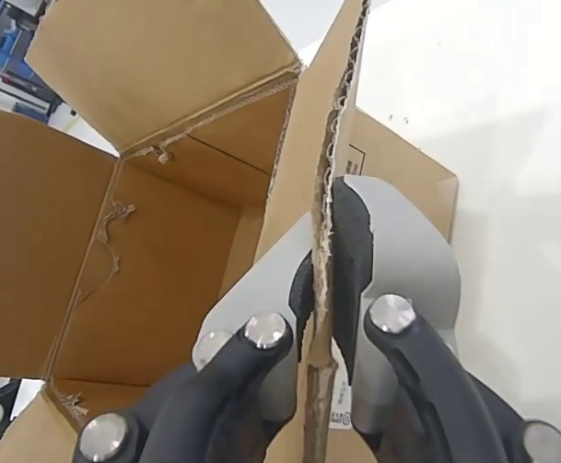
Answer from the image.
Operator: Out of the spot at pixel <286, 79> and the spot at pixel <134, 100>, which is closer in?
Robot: spot at pixel <286, 79>
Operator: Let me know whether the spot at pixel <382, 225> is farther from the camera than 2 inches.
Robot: yes
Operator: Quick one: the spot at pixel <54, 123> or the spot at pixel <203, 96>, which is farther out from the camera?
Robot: spot at pixel <54, 123>
